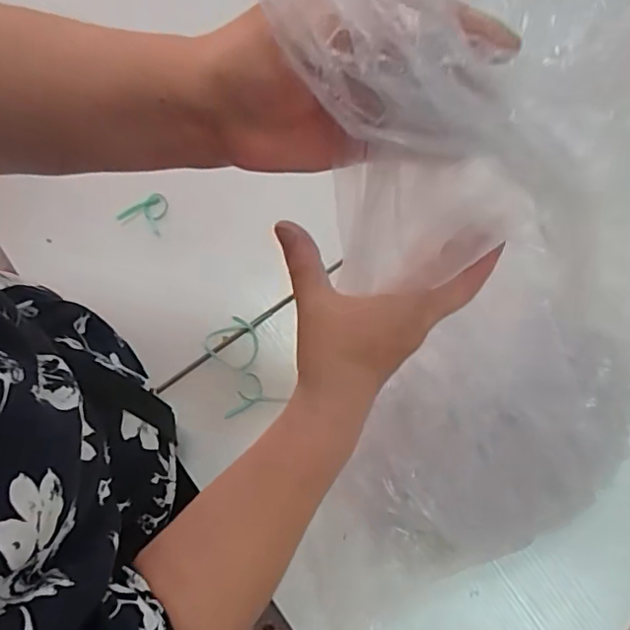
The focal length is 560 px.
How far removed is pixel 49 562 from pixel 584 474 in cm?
42.0

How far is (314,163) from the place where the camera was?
0.301 m

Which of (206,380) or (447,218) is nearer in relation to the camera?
(447,218)

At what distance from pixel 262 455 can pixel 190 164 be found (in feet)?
0.585

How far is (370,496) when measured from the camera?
50.6cm

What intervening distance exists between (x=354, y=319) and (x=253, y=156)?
0.106m

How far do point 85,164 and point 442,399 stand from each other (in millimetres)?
322

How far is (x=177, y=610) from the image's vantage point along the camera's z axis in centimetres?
32.2

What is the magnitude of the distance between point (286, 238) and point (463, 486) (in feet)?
0.952

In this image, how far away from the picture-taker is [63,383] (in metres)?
0.342

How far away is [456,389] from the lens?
1.523ft

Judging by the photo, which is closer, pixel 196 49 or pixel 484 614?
pixel 196 49

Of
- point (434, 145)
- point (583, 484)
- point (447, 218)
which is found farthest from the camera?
point (583, 484)

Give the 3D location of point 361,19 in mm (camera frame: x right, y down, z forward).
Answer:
(18, -109, 213)

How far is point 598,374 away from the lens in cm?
49.7

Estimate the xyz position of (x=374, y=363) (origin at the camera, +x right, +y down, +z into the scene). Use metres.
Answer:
(0.037, 0.030, 0.333)

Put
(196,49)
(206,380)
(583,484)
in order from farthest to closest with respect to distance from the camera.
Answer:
(206,380) → (583,484) → (196,49)

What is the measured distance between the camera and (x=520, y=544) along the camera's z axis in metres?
0.475

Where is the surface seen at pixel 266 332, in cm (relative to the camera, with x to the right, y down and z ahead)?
(-5.0, 2.2, 60.4)

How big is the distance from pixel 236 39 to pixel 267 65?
0.021 meters

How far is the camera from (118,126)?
30.1 cm

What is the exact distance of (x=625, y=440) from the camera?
48.2 centimetres
